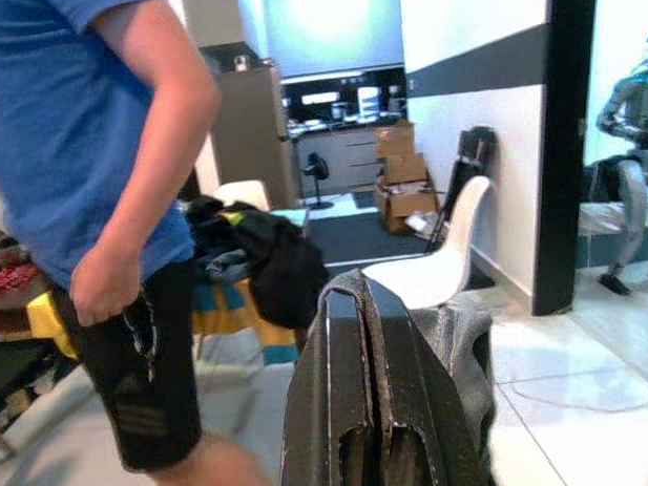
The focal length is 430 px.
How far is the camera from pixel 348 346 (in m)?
0.08

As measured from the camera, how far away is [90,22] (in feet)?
1.65

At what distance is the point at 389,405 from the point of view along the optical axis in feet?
0.22

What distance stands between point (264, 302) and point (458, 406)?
35.53 inches

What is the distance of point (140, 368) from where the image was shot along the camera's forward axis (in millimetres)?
670

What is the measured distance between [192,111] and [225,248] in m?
0.52

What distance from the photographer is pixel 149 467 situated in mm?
710

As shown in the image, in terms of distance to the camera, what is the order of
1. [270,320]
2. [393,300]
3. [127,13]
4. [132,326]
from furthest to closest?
[270,320] > [132,326] > [127,13] > [393,300]

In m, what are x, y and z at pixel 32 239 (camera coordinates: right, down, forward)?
(-0.413, -0.004, 0.597)

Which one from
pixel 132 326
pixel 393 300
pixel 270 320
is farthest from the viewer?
pixel 270 320

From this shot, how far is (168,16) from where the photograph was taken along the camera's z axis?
0.52 meters

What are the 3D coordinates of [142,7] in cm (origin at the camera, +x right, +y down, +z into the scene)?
(-21.6, -27.9, 49.9)

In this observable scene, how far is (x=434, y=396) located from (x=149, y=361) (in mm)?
684

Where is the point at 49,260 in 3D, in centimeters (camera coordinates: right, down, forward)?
(-39.8, 2.6, 61.3)

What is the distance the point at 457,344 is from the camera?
0.12 m

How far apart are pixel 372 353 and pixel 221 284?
913 millimetres

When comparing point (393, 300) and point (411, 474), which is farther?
point (393, 300)

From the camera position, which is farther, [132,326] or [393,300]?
[132,326]

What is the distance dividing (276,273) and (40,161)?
515 mm

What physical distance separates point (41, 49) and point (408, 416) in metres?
0.64

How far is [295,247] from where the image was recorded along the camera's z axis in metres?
1.02

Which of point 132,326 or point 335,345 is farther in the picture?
point 132,326

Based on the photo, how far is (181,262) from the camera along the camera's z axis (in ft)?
2.29
